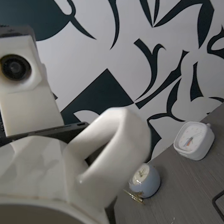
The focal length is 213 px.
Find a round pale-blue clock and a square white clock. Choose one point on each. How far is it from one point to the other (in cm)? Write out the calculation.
Round pale-blue clock: pixel (144, 181), depth ≈ 57.0 cm
Square white clock: pixel (193, 140), depth ≈ 56.4 cm
Difference across the image ≈ 16.5 cm
Depth difference = 57.0 - 56.4 = 0.6 cm
Straight-line distance = √(difference across the image² + depth difference²) = √(16.5² + 0.6²) = 16.5 cm
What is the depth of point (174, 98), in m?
0.692
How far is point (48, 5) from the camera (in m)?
0.543
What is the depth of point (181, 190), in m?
0.530
